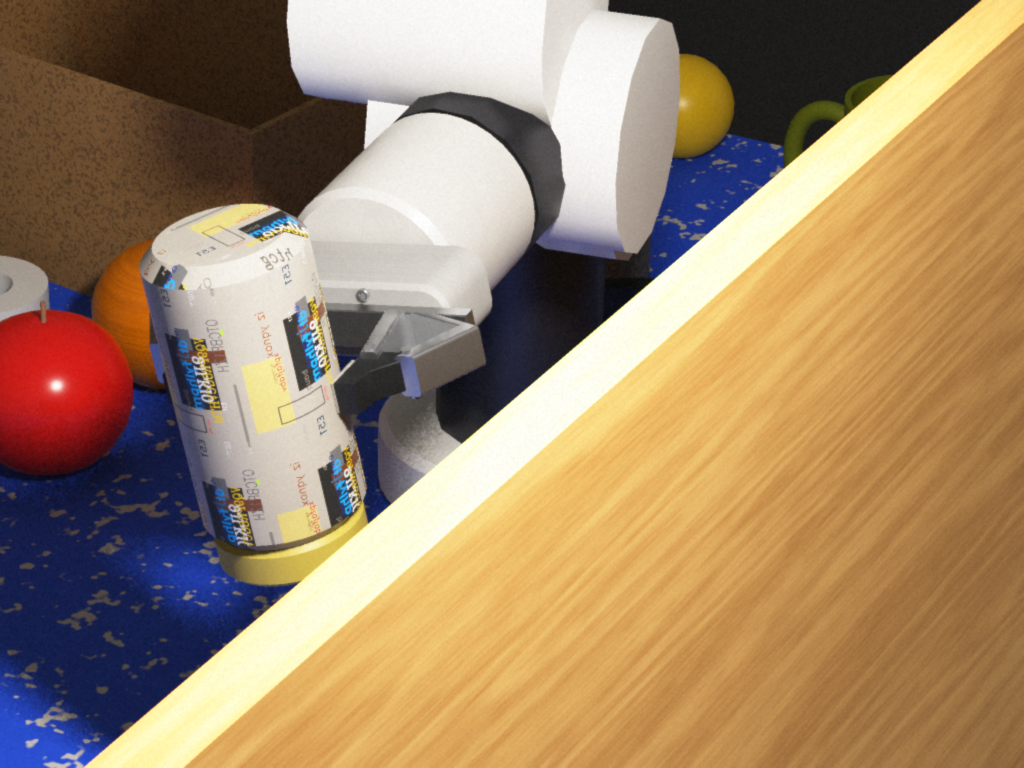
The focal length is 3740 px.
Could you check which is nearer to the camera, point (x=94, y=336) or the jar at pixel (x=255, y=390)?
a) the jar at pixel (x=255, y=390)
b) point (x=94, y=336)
a)

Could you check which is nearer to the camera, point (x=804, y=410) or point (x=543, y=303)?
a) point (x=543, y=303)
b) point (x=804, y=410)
b)

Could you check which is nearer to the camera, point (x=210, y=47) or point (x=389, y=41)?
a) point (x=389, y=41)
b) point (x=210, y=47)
a)

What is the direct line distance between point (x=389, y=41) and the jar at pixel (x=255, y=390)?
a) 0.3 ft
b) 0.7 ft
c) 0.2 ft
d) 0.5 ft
b)

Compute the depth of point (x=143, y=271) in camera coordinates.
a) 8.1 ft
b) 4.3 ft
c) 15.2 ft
b)

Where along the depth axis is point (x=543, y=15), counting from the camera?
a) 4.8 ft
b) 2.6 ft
a)

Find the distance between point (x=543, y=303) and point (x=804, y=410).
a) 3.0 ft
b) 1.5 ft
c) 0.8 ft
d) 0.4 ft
b)

